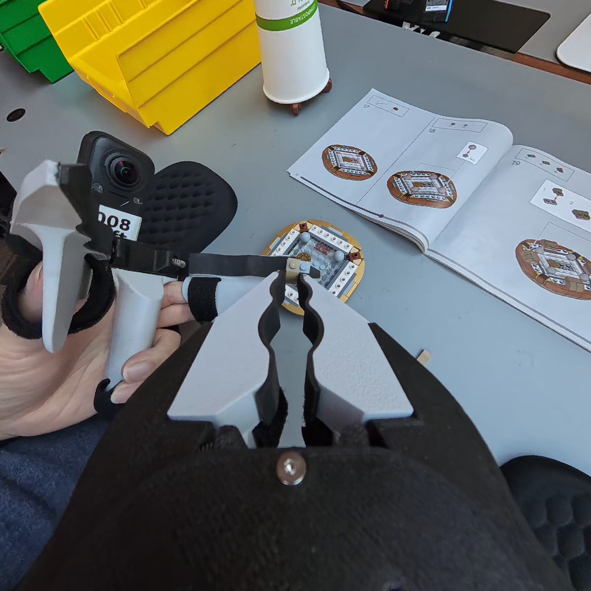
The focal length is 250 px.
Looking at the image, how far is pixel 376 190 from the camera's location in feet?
0.916

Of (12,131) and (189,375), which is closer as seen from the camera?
(189,375)

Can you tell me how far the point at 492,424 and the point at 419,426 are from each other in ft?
0.644

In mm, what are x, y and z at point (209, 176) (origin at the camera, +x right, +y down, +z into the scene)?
(-105, -145, 303)

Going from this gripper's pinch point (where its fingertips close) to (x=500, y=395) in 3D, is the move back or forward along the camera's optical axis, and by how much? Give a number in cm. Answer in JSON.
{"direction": "forward", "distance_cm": 4.9}

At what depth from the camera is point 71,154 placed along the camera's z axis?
383mm

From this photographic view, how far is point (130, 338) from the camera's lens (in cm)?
15.4

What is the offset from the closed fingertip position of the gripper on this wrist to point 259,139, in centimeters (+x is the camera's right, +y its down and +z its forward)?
(-4.8, -19.9, 18.6)

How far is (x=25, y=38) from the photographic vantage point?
1.354 ft

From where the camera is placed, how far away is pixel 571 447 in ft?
0.605

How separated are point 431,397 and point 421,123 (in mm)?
362

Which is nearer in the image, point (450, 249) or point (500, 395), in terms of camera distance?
point (500, 395)

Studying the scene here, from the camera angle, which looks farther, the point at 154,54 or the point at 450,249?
the point at 154,54

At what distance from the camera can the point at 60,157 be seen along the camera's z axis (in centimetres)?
38.3

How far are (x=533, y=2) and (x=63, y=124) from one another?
751 mm

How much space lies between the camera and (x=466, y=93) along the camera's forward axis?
31.7 cm

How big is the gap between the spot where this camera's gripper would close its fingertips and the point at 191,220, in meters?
0.187

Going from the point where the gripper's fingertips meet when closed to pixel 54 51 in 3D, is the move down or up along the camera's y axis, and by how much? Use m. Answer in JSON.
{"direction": "up", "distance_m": 0.423}

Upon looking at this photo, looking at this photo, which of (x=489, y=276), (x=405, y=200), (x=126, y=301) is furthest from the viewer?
(x=405, y=200)

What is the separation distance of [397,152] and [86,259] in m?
0.325

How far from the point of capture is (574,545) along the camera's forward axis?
154mm

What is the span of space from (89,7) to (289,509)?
24.76 inches

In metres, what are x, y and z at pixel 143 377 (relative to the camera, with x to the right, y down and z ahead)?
(-0.090, 0.049, 0.147)

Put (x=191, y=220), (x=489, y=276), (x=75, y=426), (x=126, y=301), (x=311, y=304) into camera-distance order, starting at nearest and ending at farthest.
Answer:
1. (x=311, y=304)
2. (x=126, y=301)
3. (x=75, y=426)
4. (x=489, y=276)
5. (x=191, y=220)

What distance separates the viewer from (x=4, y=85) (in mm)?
491

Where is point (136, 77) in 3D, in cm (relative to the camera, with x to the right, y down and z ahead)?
(-18.6, -25.6, 29.0)

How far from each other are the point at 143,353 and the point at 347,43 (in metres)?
0.517
